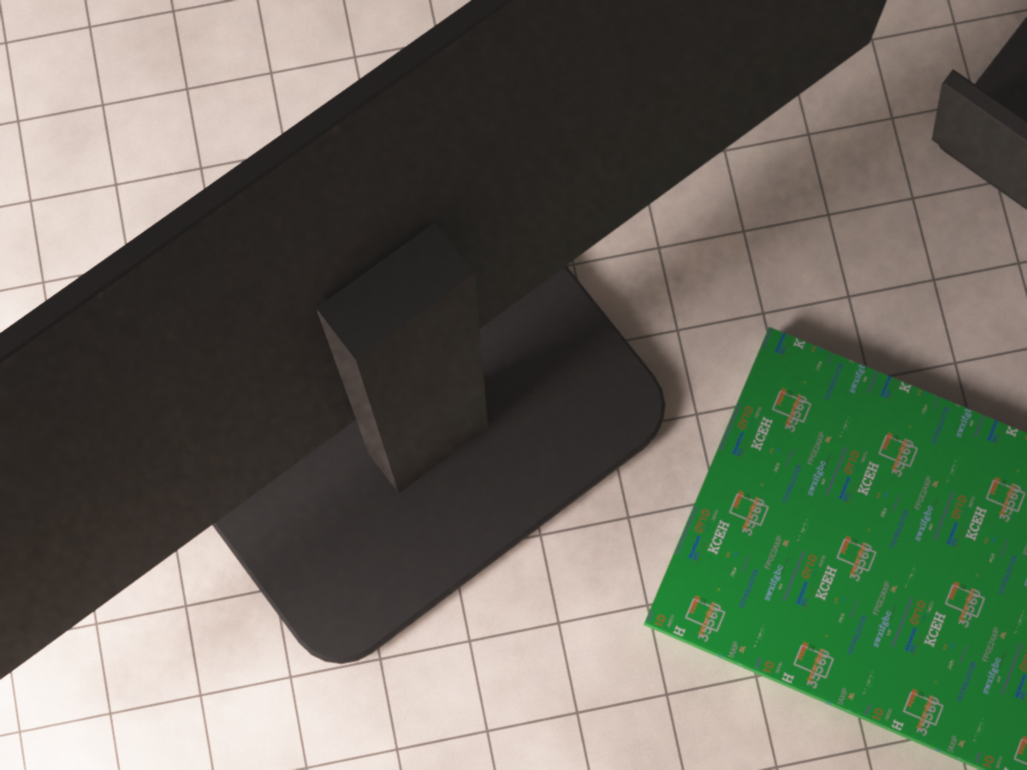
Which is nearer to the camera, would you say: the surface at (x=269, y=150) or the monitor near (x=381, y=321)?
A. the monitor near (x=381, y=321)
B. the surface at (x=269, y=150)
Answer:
B
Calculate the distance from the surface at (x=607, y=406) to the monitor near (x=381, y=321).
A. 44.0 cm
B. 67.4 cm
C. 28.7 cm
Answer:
C
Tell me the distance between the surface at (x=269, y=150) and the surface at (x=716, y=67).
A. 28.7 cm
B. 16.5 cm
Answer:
A
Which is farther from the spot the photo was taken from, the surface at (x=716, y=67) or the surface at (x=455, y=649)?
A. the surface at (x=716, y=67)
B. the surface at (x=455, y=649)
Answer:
B
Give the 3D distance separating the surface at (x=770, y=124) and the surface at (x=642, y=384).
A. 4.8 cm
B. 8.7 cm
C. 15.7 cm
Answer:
C
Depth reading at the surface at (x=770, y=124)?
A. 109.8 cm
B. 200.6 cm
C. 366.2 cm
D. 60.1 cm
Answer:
A
